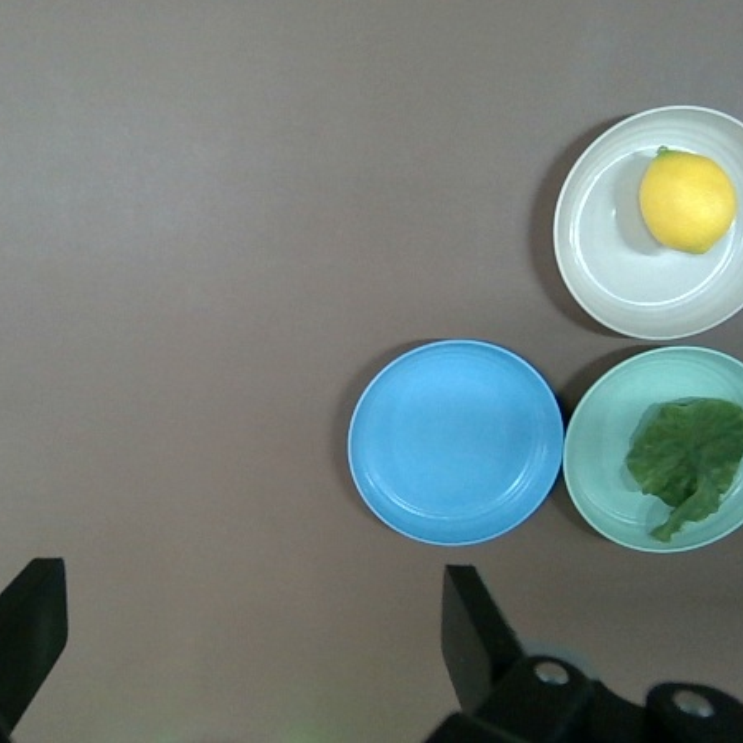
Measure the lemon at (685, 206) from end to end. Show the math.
Actual span ≈ 7.6 cm
Endpoints: (675, 250), (699, 155)
Span in the image = sqrt((699 - 675)^2 + (250 - 155)^2) = 98 px
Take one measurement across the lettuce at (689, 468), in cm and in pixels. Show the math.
Actual span ≈ 9.6 cm
Endpoints: (632, 443), (730, 486)
Span in the image = sqrt((730 - 632)^2 + (486 - 443)^2) = 107 px
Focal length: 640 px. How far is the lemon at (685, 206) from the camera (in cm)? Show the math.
Distance from the camera = focal length * actual span / span in the image = 640 * 7.6 / 98 = 49.6 cm
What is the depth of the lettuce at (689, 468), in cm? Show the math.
Distance from the camera = focal length * actual span / span in the image = 640 * 9.6 / 107 = 57.4 cm
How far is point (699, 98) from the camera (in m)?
0.549
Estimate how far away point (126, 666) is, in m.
0.667
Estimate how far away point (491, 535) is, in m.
0.607
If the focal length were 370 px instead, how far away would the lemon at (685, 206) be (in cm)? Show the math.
Distance from the camera = focal length * actual span / span in the image = 370 * 7.6 / 98 = 28.7 cm
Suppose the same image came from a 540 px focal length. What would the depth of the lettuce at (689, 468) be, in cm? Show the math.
Distance from the camera = focal length * actual span / span in the image = 540 * 9.6 / 107 = 48.4 cm
